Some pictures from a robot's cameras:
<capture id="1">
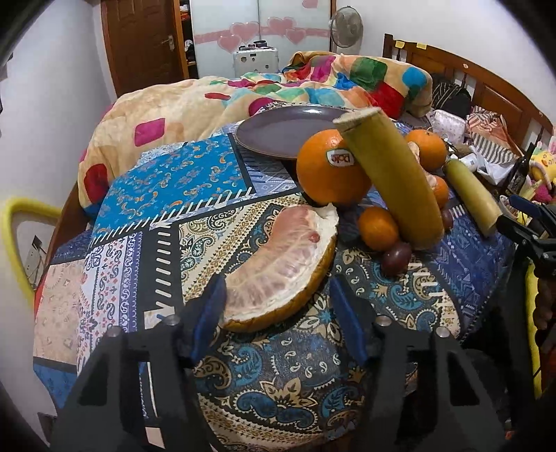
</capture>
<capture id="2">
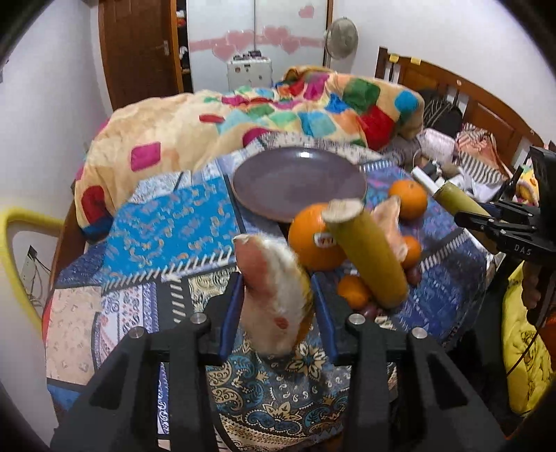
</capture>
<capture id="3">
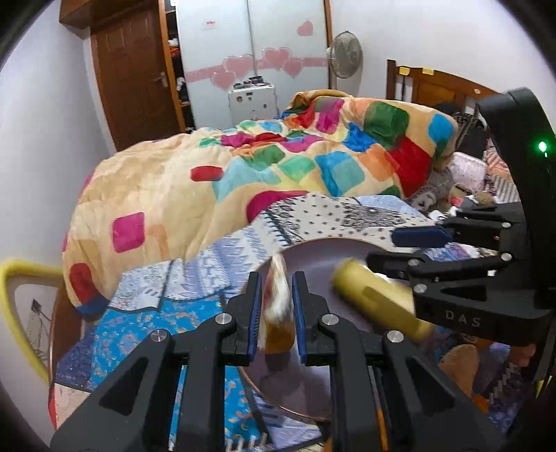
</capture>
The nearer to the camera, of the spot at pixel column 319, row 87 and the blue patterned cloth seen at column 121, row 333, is the blue patterned cloth seen at column 121, row 333.
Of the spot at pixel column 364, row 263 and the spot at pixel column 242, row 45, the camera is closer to the spot at pixel column 364, row 263.
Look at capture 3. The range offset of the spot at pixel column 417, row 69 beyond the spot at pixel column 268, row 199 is 532 millimeters.
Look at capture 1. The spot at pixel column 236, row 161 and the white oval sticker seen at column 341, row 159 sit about 144 millimeters from each other.
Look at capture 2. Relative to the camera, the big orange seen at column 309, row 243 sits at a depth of 186 millimeters.
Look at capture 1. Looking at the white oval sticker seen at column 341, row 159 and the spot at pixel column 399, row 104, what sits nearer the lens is the white oval sticker seen at column 341, row 159.
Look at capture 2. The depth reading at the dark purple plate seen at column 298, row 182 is 317 millimeters.
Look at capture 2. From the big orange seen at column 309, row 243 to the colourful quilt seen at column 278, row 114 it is 566 millimeters.
